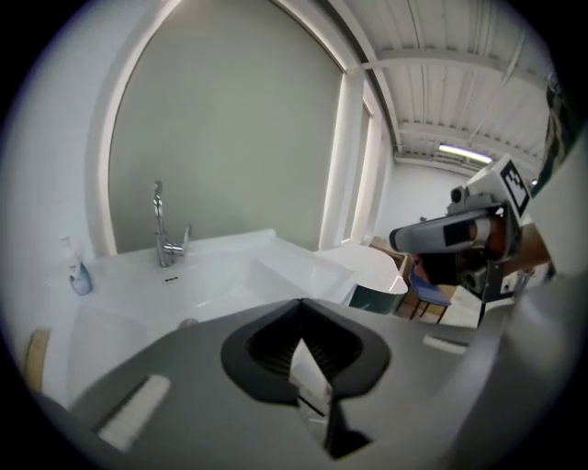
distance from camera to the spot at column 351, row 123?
1114mm
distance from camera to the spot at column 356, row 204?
2117mm
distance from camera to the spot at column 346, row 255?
1306mm
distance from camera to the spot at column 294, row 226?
1125mm
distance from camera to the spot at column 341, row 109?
1112mm
